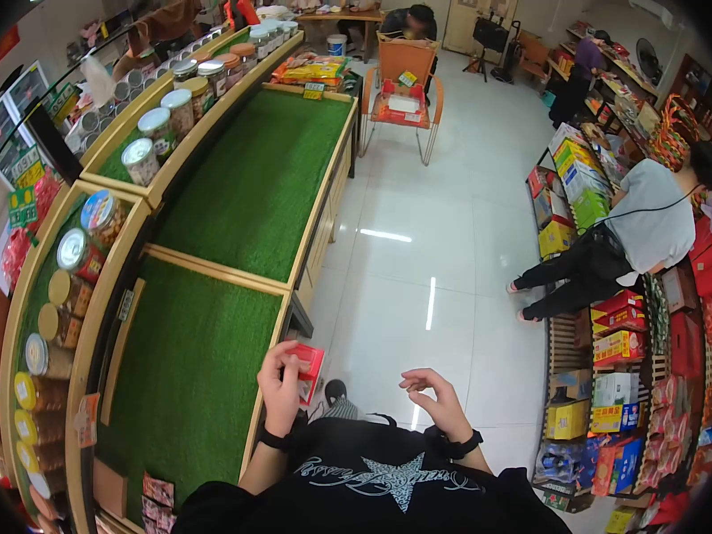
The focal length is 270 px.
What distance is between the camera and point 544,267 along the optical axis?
3.833 ft

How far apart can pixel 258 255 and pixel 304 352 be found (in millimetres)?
403

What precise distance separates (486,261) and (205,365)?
1713 millimetres

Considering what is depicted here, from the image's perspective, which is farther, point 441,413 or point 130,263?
point 130,263

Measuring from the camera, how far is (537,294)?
163.5 cm

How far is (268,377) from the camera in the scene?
1.110ft

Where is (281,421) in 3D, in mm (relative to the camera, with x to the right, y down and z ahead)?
(-104, 219, 332)

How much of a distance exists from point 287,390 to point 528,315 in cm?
160.2

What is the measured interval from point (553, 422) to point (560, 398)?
0.479 feet

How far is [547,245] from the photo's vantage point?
1.583 meters

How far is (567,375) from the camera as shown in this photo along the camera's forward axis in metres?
1.132

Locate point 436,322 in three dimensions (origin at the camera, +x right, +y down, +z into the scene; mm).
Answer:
(1214, 836, 3931)

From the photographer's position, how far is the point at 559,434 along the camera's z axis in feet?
3.163

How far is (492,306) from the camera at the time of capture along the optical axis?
158.2 cm

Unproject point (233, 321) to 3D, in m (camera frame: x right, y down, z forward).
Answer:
(-0.394, 0.178, 0.809)

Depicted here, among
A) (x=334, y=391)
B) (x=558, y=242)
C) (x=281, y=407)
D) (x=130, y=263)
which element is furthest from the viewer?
(x=558, y=242)

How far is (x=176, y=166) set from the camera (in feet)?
1.833

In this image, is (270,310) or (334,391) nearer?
(270,310)

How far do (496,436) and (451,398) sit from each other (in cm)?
139.5

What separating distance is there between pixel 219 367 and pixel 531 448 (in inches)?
68.23

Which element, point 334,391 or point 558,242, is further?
point 558,242

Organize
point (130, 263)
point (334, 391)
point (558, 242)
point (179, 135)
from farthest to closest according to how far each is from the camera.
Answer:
point (558, 242), point (334, 391), point (130, 263), point (179, 135)

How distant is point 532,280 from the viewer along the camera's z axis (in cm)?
140.3
